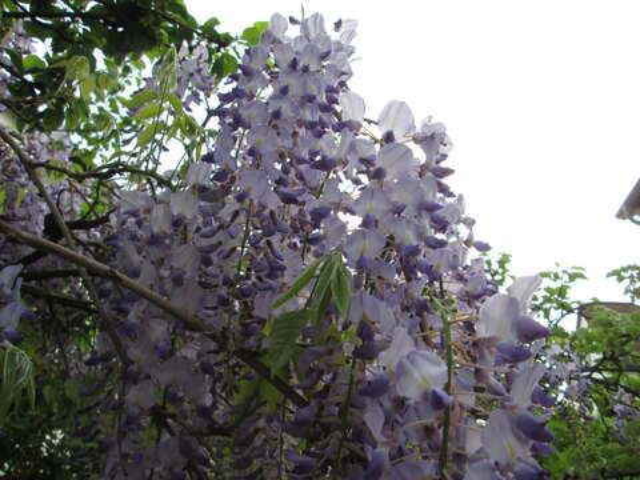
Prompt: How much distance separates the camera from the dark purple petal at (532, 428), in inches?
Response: 12.6 inches

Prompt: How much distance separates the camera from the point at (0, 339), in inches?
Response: 15.7 inches

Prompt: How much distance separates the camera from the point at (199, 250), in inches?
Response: 17.5 inches

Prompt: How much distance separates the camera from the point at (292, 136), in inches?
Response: 18.2 inches

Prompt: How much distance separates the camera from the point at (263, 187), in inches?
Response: 17.2 inches

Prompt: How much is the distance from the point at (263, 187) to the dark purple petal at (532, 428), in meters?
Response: 0.178 meters

